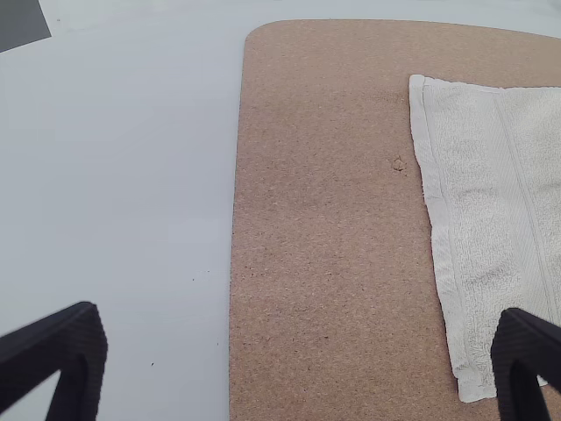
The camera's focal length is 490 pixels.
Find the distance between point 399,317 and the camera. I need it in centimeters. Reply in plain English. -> Point 399,317 appears at a camera distance of 29.5 centimeters.
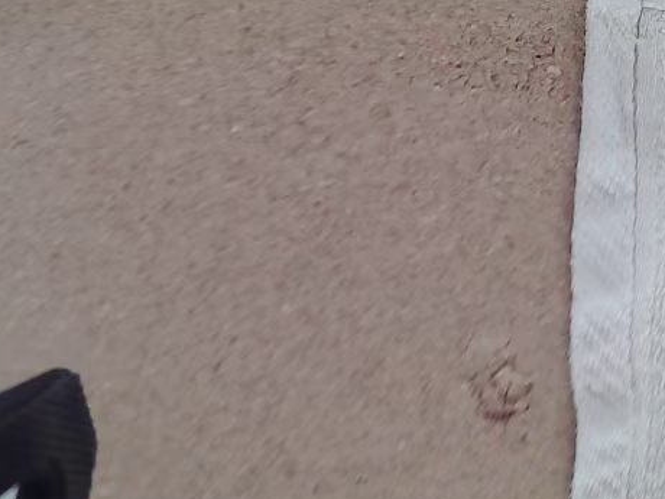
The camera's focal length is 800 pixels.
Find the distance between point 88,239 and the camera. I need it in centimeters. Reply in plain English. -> Point 88,239 appears at a camera distance of 17.4 centimeters.
